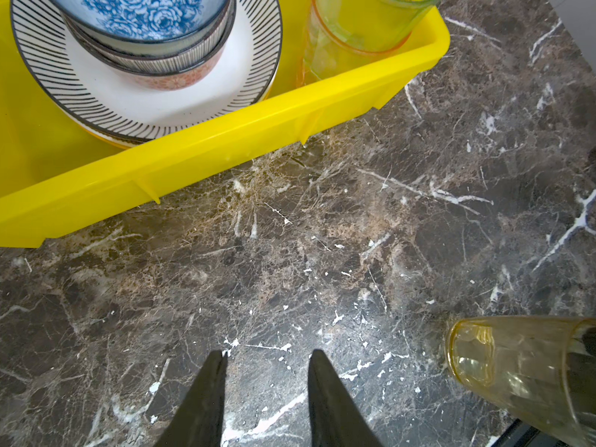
Operator: What's the image-vertical offset of the striped plate located at 129,114 from the gripper's line in the wrist camera?
Robot: up: 7.0 centimeters
Operator: how far ahead along the gripper direction is the striped plate located at 129,114
Robot: 16.2 centimeters
Operator: teleop check: sideways distance from claw to the striped plate located at 129,114?
Robot: left: 11.1 centimeters
